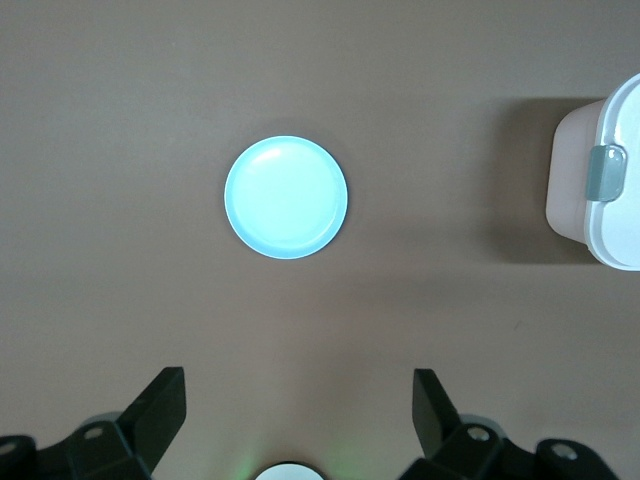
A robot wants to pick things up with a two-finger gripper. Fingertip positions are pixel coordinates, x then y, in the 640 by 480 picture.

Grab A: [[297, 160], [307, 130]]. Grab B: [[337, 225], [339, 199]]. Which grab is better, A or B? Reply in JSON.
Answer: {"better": "A", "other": "too_narrow"}

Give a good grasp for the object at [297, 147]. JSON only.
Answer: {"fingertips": [[314, 229], [331, 246]]}

